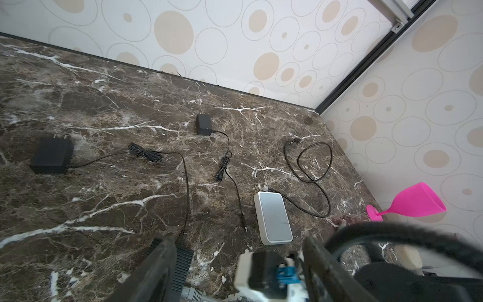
Distance from the fingertips to the white box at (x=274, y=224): 30 cm.
The side of the gripper that the black adapter at (x=51, y=158) is on is the left.
